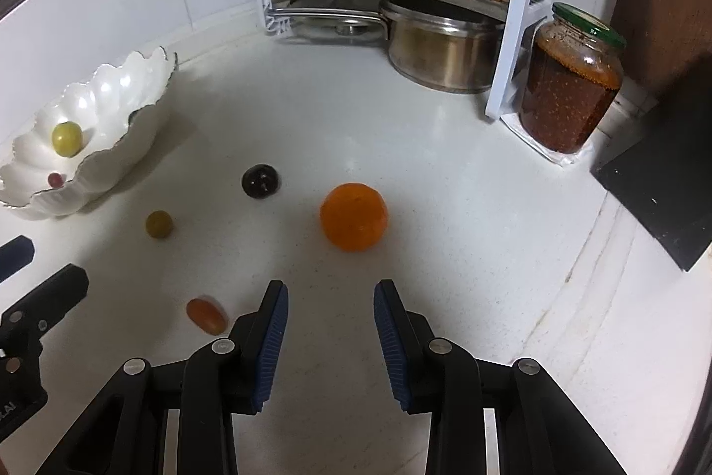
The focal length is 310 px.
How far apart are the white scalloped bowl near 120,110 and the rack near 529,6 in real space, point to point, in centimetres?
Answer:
Approximately 49.8 cm
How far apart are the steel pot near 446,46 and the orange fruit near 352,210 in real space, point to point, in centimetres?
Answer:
Approximately 22.5 cm
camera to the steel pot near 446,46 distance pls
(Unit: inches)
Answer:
Approximately 11.0 in
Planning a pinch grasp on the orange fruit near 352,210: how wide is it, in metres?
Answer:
Approximately 0.043 m
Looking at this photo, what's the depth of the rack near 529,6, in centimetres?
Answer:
Approximately 17.7 cm
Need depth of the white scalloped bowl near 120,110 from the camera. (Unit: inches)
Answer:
Approximately 13.6 in
